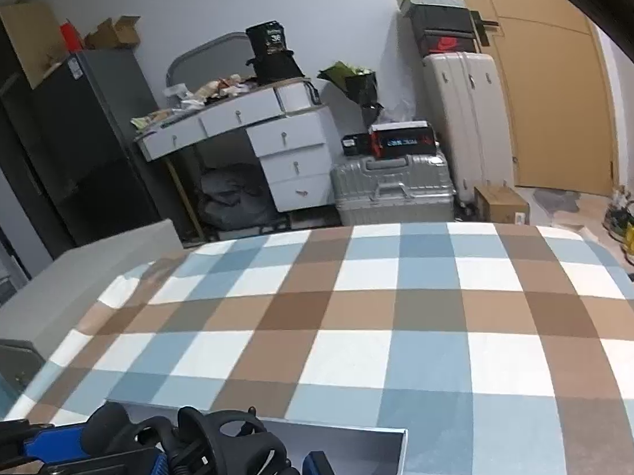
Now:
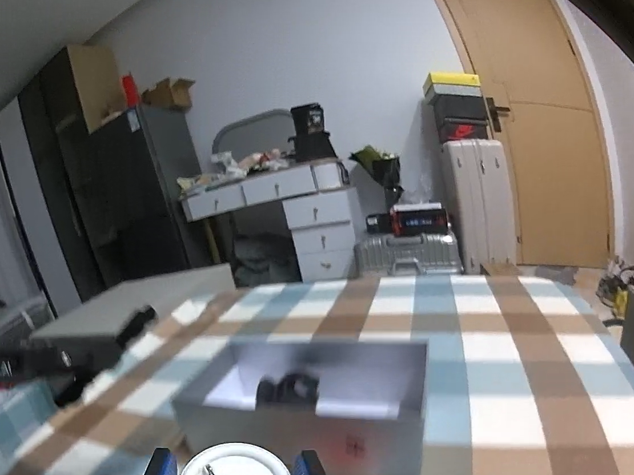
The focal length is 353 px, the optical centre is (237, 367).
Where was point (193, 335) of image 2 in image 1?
[121, 327]
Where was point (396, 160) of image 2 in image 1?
[372, 75]
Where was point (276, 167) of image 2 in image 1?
[236, 93]
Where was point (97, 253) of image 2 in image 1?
[60, 208]
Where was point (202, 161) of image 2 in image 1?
[157, 96]
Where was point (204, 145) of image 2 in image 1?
[157, 80]
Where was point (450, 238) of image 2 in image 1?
[439, 159]
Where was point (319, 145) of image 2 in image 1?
[282, 65]
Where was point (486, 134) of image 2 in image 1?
[473, 47]
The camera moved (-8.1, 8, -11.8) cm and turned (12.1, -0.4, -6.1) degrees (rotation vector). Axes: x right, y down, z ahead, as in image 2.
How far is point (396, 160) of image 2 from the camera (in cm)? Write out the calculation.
Same point in image 1: (372, 75)
Lens distortion: too large to triangulate
Estimated depth ≈ 148.5 cm
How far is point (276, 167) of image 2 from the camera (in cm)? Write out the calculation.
Same point in image 1: (236, 93)
Lens distortion: too large to triangulate
Estimated depth ≈ 163.1 cm
